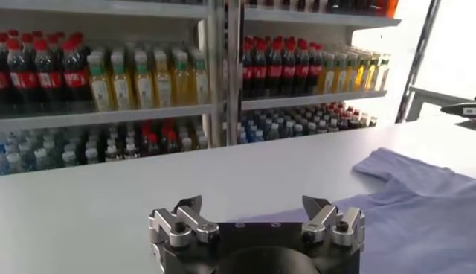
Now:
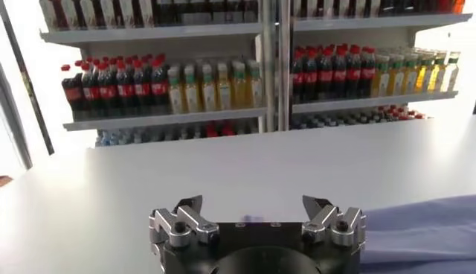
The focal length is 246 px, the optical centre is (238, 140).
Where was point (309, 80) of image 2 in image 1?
[259, 75]
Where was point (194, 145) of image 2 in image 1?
[127, 170]
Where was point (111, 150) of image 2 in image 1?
out of view
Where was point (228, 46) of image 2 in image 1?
[166, 30]
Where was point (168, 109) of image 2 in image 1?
[91, 105]
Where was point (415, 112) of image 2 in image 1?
[352, 109]
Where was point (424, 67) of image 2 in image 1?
[362, 66]
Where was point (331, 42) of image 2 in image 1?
[277, 33]
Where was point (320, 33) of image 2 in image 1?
[267, 23]
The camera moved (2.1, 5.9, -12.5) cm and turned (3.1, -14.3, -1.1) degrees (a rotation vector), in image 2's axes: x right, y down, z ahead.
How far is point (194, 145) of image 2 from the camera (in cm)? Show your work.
Same point in image 1: (127, 170)
Lens distortion: small
Corrected for the turn = (127, 170) rotated by (-3.1, 14.3, 1.1) degrees = (194, 179)
Parallax in y = 179 - 145 = 34 px
Pixels from centre = 179 - 140 = 39 px
Depth = (focal length * move down - pixels from centre * move ahead) / parallax = (246 * 5.9 - 39 * (-12.5)) / 34 = (1451.4 - (-487.5)) / 34 = 1938.9 / 34 = 57.0 cm
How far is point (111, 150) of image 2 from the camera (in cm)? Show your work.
Same point in image 1: out of view, so can't triangulate
Depth ≈ 55.7 cm
